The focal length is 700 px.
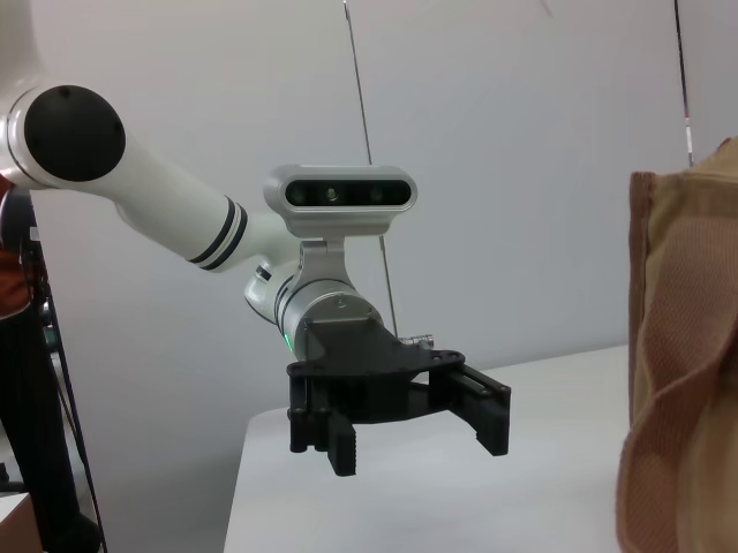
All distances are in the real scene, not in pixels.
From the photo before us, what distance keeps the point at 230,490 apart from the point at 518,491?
1.416 feet

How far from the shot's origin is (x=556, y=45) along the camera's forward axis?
86.0cm

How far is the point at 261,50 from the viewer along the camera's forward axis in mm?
809

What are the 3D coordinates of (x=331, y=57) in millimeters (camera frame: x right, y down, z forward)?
(-53, -259, 821)

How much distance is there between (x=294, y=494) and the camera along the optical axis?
56.5 centimetres

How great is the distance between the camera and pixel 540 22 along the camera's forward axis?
33.60 inches

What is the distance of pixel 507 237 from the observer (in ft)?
2.88

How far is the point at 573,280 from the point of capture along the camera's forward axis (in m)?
0.89

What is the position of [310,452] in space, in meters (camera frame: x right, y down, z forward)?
(-0.062, 0.164, 0.657)

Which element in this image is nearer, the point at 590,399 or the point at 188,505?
the point at 590,399

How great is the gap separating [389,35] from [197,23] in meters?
0.22

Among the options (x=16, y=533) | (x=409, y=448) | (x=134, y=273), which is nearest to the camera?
(x=409, y=448)

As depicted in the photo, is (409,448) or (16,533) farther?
(16,533)

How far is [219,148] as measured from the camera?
81.3cm

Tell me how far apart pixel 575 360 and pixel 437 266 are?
20.0 cm

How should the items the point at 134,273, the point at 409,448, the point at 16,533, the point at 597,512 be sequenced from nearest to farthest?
1. the point at 597,512
2. the point at 409,448
3. the point at 134,273
4. the point at 16,533

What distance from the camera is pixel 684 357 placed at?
269 mm

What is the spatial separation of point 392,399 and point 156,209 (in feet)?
0.75

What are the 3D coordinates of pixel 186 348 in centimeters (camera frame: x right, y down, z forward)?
(-22.1, 8.2, 81.2)

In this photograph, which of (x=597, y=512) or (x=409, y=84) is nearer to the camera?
(x=597, y=512)

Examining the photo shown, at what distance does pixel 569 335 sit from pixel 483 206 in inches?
7.88

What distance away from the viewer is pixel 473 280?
87.6 cm

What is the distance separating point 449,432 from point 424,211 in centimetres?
30.6
